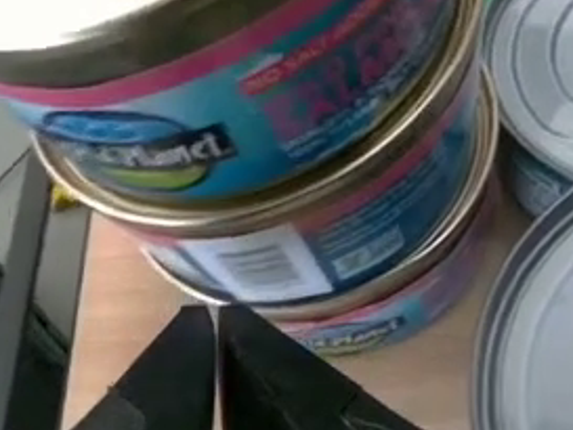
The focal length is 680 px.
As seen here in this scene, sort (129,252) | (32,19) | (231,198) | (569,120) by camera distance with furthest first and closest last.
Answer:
(129,252) > (569,120) > (231,198) > (32,19)

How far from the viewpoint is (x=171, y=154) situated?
9.4cm

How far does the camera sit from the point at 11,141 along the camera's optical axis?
1.696 metres

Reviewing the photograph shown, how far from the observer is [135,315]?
0.644 feet

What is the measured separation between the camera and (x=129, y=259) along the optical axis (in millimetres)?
206

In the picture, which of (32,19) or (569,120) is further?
(569,120)

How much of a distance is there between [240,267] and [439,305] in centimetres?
6.1

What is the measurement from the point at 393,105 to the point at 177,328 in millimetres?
45

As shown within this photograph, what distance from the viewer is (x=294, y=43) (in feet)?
0.277

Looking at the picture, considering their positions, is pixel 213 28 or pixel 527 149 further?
pixel 527 149

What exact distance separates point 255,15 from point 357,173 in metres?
0.035

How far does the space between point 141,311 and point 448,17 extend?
12.5cm

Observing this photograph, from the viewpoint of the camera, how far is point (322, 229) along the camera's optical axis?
114mm

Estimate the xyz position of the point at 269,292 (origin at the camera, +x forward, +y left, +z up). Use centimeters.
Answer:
(13.0, 0.4, -1.5)

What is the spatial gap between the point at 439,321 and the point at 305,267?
0.060 m

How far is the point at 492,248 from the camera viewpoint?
0.171m

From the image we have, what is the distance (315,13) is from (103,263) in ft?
0.475

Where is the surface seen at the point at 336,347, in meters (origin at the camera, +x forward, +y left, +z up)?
(0.161, -0.011, -0.030)

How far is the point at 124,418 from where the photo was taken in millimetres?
66

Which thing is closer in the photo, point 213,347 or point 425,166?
point 213,347

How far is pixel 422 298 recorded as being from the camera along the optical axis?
0.501ft

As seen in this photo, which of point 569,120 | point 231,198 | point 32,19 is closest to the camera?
point 32,19

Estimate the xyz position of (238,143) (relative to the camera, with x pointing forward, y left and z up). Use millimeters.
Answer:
(95, 7, 10)
